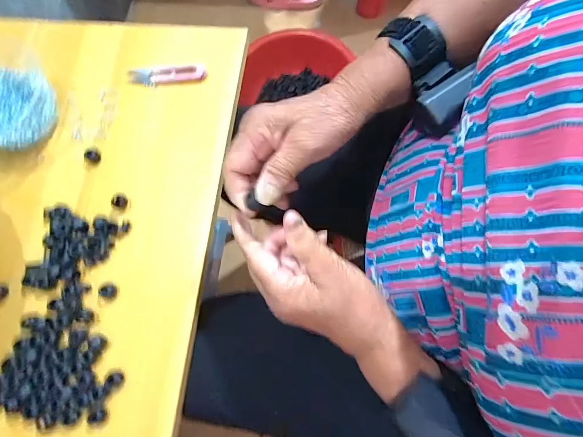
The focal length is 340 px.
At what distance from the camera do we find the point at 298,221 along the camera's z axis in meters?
0.266

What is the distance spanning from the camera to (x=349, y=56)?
932 mm

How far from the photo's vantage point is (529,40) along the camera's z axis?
0.184 m

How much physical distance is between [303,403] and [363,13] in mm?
1055

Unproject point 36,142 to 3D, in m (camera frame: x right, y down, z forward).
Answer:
(-0.303, -0.091, 0.418)

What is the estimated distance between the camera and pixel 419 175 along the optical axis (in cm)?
28.5

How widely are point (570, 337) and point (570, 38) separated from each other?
14.2 centimetres

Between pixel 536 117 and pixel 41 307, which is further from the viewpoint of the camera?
pixel 41 307

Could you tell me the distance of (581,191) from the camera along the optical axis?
151 millimetres

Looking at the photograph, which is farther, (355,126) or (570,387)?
(355,126)

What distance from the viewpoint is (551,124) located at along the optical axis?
0.543ft

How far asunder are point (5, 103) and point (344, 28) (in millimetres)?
932

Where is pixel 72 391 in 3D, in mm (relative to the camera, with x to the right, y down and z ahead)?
(-216, 172, 347)

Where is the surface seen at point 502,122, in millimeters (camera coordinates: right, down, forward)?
(118, -53, 188)

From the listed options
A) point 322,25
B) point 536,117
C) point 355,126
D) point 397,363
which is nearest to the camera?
point 536,117

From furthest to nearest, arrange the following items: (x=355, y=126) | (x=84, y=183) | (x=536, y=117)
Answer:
(x=84, y=183) > (x=355, y=126) > (x=536, y=117)

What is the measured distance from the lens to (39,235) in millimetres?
393

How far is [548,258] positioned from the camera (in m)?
0.157

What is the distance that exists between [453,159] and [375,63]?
9.8 centimetres

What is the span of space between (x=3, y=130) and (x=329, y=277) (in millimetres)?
418

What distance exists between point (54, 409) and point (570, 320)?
1.405 ft

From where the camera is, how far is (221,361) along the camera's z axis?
36.6 centimetres

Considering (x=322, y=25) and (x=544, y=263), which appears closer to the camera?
(x=544, y=263)
